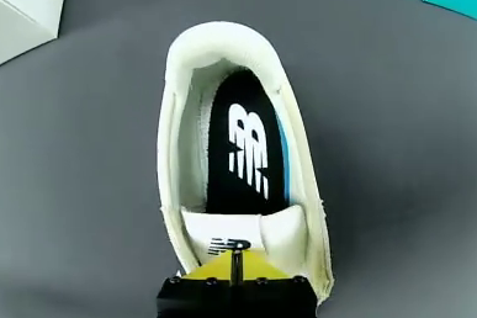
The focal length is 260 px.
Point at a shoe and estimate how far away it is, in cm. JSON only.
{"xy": [236, 170], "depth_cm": 14.4}
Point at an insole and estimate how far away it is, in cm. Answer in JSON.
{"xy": [243, 143], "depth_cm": 13.9}
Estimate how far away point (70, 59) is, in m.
0.20
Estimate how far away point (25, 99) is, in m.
0.20
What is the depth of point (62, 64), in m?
0.20
